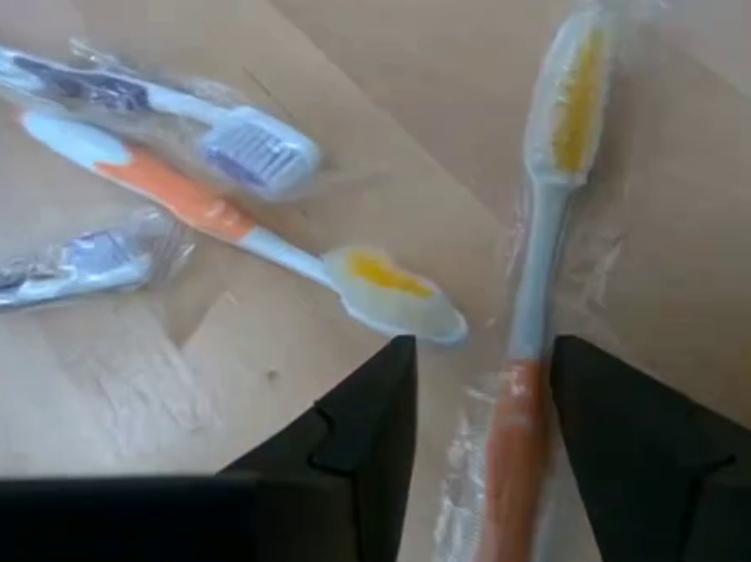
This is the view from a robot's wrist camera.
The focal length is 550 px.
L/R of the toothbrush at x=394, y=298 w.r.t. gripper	left
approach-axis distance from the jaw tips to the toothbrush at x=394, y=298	0.015 metres
